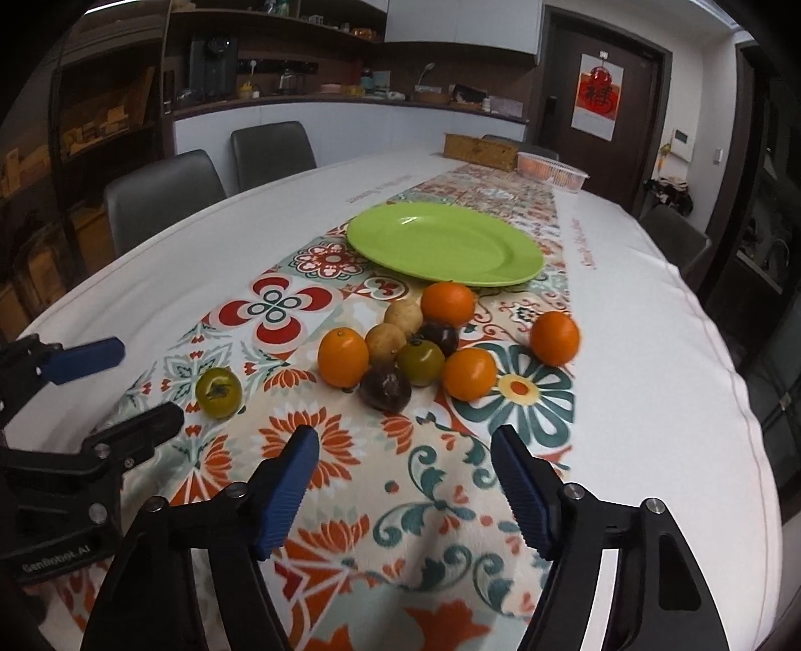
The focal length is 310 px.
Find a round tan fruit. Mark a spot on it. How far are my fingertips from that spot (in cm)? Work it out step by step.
Where the fingertips would meet: at (407, 429), depth ≈ 12.9 cm
Round tan fruit: at (404, 313), depth ≈ 20.7 cm
Ahead = object depth − fingertip depth = 20.7 − 12.9 = 7.8 cm
Right of the fingertips ≈ -0.1 cm
Down from the fingertips ≈ -5.8 cm
Distance = √(ahead² + right² + down²) = √(7.8² + (-0.1)² + (-5.8)²) = 9.7 cm
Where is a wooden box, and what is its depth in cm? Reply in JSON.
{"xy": [460, 147], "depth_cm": 92.3}
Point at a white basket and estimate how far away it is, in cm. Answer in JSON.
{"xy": [532, 166], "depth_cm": 82.4}
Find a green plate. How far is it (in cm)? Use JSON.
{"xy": [421, 240], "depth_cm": 34.3}
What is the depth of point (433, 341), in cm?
19.6
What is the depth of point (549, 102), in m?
1.580
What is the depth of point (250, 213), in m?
0.415
